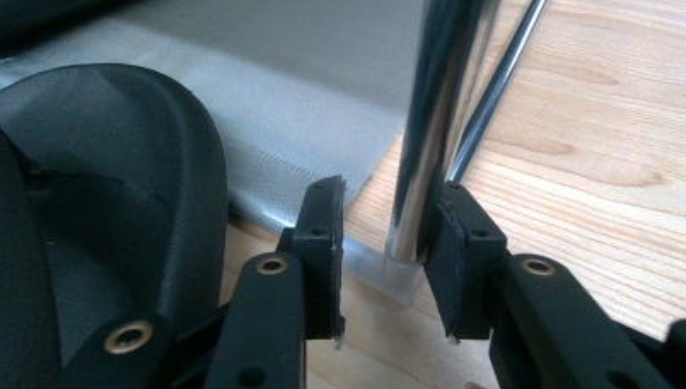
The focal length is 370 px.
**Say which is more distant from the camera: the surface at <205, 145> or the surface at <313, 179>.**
The surface at <313, 179>.

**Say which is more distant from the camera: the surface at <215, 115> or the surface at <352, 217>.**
The surface at <215, 115>.

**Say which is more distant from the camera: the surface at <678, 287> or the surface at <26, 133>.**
The surface at <26, 133>.

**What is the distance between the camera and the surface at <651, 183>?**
Approximately 143mm.

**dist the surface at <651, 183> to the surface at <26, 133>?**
Approximately 245mm.

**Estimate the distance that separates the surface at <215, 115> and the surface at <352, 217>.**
Approximately 86mm.

